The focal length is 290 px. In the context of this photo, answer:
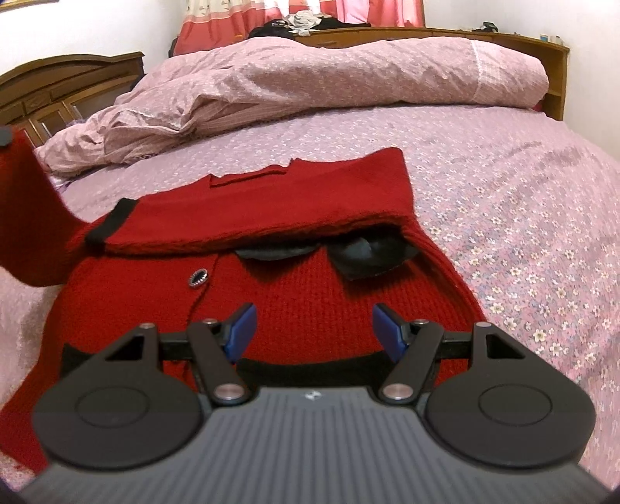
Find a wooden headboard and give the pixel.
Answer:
(57, 85)

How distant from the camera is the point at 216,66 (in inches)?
37.80

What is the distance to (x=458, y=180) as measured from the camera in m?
0.328

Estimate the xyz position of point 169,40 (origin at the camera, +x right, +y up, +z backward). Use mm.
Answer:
(-1346, 1846, -1962)

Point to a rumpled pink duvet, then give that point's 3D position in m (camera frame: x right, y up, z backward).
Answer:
[310, 77], at (-0.009, 0.386, -0.612)

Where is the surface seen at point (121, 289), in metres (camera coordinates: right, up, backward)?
(-0.200, -0.053, -0.248)

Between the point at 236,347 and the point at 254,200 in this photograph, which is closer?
the point at 236,347

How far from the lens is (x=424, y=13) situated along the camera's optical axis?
1.939 m

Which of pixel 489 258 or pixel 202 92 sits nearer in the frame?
pixel 489 258

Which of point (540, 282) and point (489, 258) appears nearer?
point (540, 282)

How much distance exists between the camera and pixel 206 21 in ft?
6.355

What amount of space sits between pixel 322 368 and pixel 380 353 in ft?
0.122

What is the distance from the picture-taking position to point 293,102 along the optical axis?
65.2 centimetres

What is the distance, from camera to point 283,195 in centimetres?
32.9

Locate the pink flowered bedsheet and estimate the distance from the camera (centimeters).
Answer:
[522, 232], 23.4 centimeters

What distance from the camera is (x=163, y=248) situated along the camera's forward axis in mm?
279

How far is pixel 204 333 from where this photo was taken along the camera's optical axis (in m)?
0.084

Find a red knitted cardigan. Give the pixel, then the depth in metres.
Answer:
(310, 278), 0.232 metres

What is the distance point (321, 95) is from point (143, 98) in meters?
0.522

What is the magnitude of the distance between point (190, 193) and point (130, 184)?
27.0cm

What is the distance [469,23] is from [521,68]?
84.66 inches
